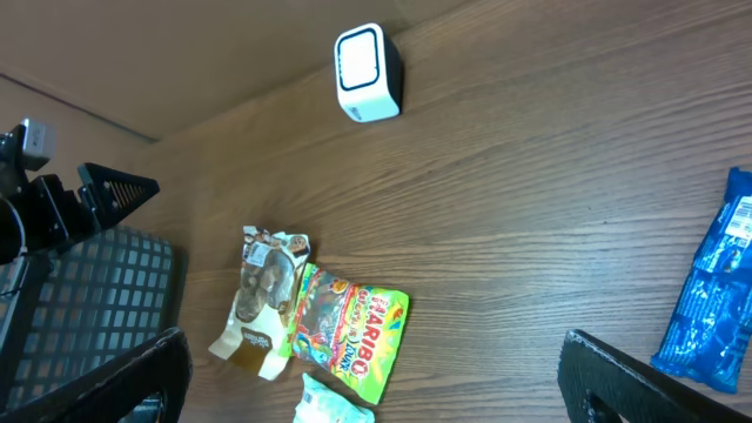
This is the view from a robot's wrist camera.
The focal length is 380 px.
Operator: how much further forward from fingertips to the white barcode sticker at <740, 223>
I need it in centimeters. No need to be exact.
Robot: Around 22 cm forward.
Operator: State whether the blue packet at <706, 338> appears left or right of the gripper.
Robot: I'd say right.
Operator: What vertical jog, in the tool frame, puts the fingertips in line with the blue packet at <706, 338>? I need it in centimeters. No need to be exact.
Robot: In gripper coordinates, the vertical correction needed to align with the blue packet at <706, 338> is 16 cm down.
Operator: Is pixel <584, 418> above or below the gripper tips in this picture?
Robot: In the picture, pixel <584, 418> is below the gripper tips.
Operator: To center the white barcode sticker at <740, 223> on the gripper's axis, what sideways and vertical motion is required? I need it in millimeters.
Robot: You'd move 314 mm to the right and 74 mm down.
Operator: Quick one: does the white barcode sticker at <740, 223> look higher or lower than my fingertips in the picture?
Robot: In the picture, the white barcode sticker at <740, 223> appears higher than the fingertips.
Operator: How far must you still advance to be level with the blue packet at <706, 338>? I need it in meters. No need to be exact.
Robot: Close to 0.17 m.
